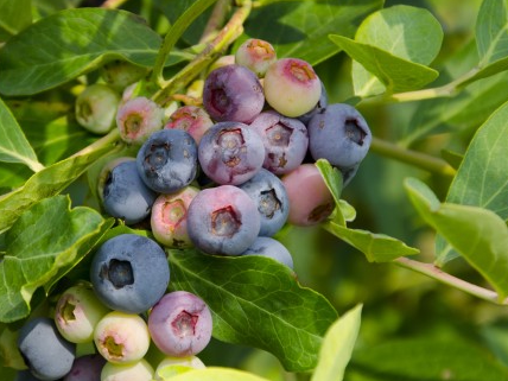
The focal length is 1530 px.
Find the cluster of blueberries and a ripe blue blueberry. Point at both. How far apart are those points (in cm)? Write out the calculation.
Cluster of blueberries: pixel (233, 158), depth ≈ 31.4 cm
Ripe blue blueberry: pixel (129, 273), depth ≈ 31.1 cm
Offset across the image ≈ 3.2 cm
Depth offset = 31.4 - 31.1 = 0.3 cm
Total distance = √(offset across the image² + depth offset²) = √(3.2² + 0.3²) = 3.2 cm
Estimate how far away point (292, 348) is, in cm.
31.5
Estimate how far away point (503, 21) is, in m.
0.357
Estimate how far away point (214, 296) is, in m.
0.325
